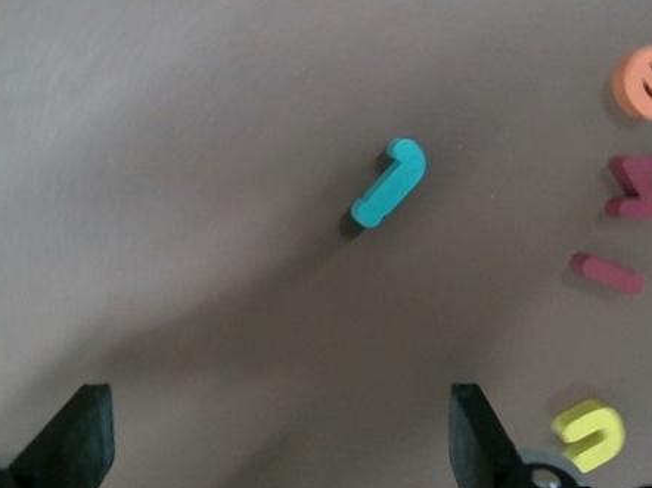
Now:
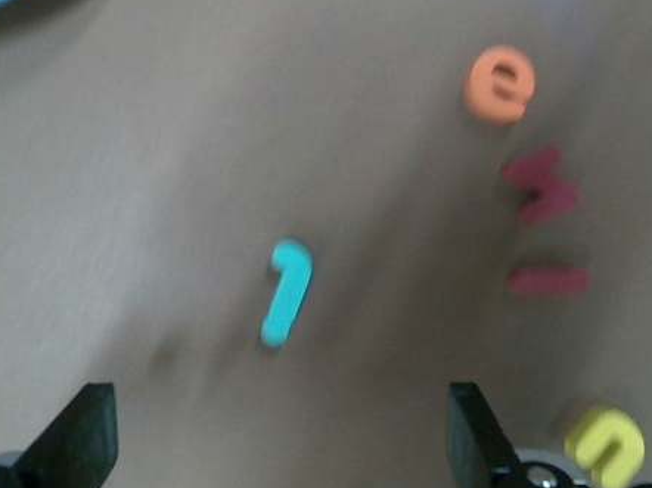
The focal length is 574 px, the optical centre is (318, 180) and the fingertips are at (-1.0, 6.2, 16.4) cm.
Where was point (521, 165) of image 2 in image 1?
[632, 163]
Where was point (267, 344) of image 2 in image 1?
[358, 220]
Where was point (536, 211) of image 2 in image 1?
[624, 209]
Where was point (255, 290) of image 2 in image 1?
[355, 173]
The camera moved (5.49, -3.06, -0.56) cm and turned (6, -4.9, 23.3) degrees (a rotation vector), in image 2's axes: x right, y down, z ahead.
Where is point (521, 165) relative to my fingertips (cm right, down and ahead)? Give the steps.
Match in image 1: (632, 163)
Lens distortion: small
With the camera's turn undone = (632, 163) rotated by (-6, 4.9, -23.3) degrees = (672, 84)
Shift in x = 672 - 521 = 151 px
Pixels from centre = 672 - 318 = 354 px
Depth = (focal length * move right - pixels from centre * move ahead) / shift = (574 * 5.49 - 354 * (-0.56)) / 151 = (3151.26 - (-198.24)) / 151 = 3349.5 / 151 = 22.2 cm
Right of the camera = (x - centre x) * depth / focal length = (521 - 318) * 22.2 / 574 = 7.9 cm
Down from the camera = (y - centre y) * depth / focal length = (165 - 180) * 22.2 / 574 = -0.6 cm
Offset = (right, down, depth) - fingertips = (7.9, -0.6, 22.2) - (-1.0, 6.2, 16.4) = (8.9, -6.8, 5.8) cm
Would the fingertips close on that exact spot? no
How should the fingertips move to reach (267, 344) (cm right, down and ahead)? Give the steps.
Match in image 1: (358, 220)
Lens distortion: small
With the camera's turn undone = (358, 220) rotated by (-6, 4.9, -23.3) degrees = (432, 251)
Shift in x = 432 - 267 = 165 px
Pixels from centre = 432 - 318 = 114 px
Depth = (focal length * move right - pixels from centre * move ahead) / shift = (574 * 5.49 - 114 * (-0.56)) / 165 = (3151.26 - (-63.84)) / 165 = 3215.1 / 165 = 19.5 cm
Right of the camera = (x - centre x) * depth / focal length = (267 - 318) * 19.5 / 574 = -1.7 cm
Down from the camera = (y - centre y) * depth / focal length = (344 - 180) * 19.5 / 574 = 5.6 cm
Offset = (right, down, depth) - fingertips = (-1.7, 5.6, 19.5) - (-1.0, 6.2, 16.4) = (-0.7, -0.6, 3.1) cm
Would the fingertips close on that exact spot? no
